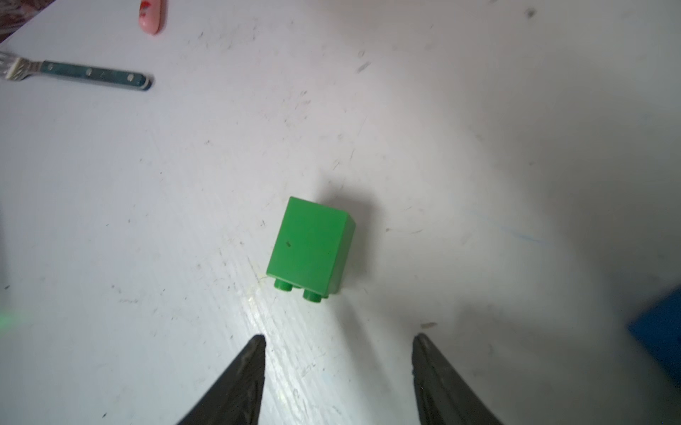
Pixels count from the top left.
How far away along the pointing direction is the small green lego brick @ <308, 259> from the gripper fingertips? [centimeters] Approx. 3cm
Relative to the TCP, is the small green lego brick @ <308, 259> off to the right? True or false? False
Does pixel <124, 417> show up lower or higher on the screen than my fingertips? Lower
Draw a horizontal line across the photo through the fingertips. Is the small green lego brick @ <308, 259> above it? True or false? True
